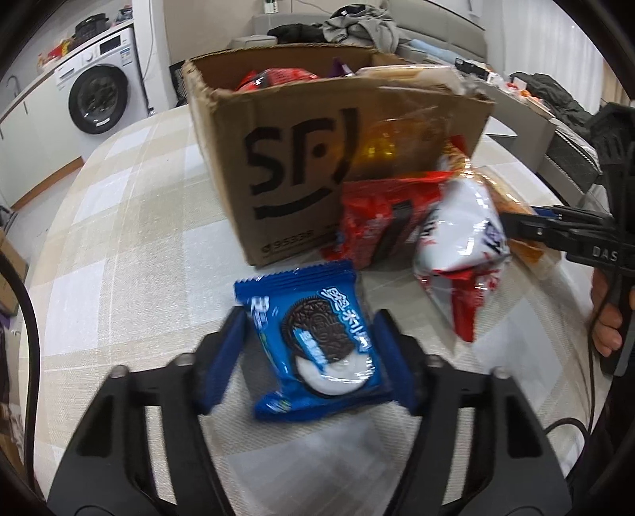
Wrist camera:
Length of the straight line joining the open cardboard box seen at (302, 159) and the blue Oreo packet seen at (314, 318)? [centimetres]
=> 8.8 cm
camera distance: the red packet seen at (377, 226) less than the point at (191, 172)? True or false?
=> true
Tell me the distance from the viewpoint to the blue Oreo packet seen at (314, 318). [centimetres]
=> 13.2 cm
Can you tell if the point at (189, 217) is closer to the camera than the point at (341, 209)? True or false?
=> false
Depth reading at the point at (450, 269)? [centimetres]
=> 12.8 cm
